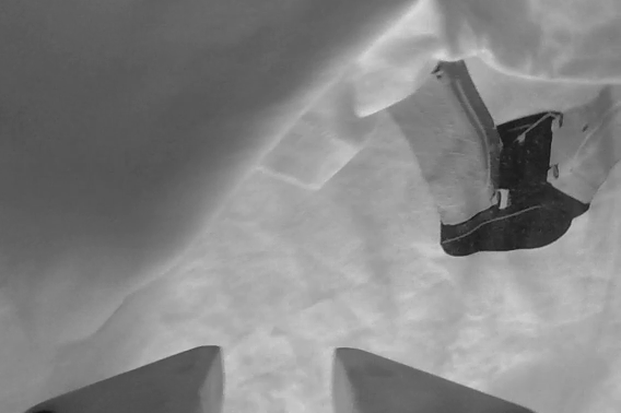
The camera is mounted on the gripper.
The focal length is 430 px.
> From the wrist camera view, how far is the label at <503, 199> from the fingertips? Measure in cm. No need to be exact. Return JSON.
{"value_cm": 15}
